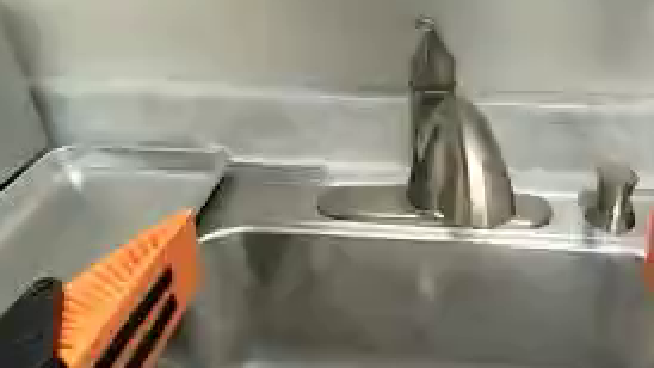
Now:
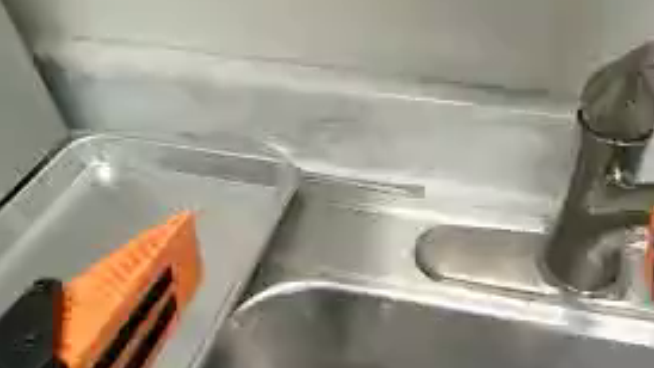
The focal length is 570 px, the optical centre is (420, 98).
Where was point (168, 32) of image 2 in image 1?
[129, 62]
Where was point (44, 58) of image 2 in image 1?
[36, 87]
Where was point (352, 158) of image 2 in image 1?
[265, 147]
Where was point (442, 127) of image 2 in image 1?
[335, 117]
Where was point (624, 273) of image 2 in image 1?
[462, 201]
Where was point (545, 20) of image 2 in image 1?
[397, 34]
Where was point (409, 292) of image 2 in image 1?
[311, 227]
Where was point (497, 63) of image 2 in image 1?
[370, 67]
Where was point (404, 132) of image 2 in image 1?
[308, 124]
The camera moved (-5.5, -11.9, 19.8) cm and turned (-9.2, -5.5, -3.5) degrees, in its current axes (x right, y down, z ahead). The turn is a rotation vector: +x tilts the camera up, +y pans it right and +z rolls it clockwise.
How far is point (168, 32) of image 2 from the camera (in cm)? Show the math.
In image 1: (129, 62)
Lens distortion: small
Corrected for the turn = (129, 62) rotated by (9.2, 5.5, 3.5) degrees = (194, -44)
Disparity in y = -44 - 32 = -76 px
Pixels from centre = -44 - 98 = -142 px
Depth = (focal length × move down - pixels from centre × move ahead) / disparity = (570 × (-11.9) - (-142) × 19.8) / (-76) = (-6783 - (-2811.6)) / (-76) = -3971.4 / (-76) = 52.3 cm
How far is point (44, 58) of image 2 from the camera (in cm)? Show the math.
In image 1: (36, 87)
Lens distortion: small
Corrected for the turn = (36, 87) rotated by (9.2, 5.5, 3.5) degrees = (109, -23)
Disparity in y = -23 - 58 = -81 px
Pixels from centre = -23 - 98 = -121 px
Depth = (focal length × move down - pixels from centre × move ahead) / disparity = (570 × (-11.9) - (-121) × 19.8) / (-81) = (-6783 - (-2395.8)) / (-81) = -4387.2 / (-81) = 54.2 cm
